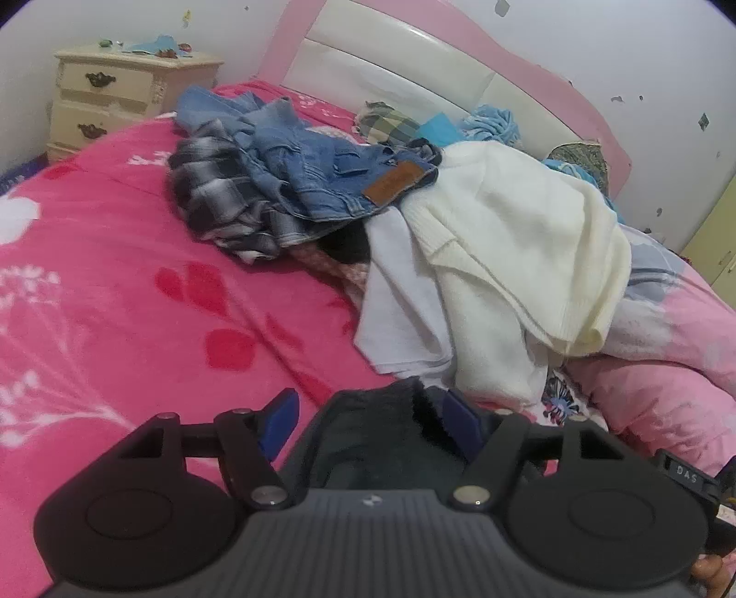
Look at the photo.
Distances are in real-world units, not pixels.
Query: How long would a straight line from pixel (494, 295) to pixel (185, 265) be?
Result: Roughly 30.9 centimetres
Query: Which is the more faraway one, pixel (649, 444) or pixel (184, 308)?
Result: Pixel (649, 444)
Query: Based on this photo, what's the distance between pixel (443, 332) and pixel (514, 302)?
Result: Roughly 9.3 centimetres
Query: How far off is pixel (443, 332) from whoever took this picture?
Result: Roughly 33.3 centimetres
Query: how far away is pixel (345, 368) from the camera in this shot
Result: Roughly 32.3 centimetres
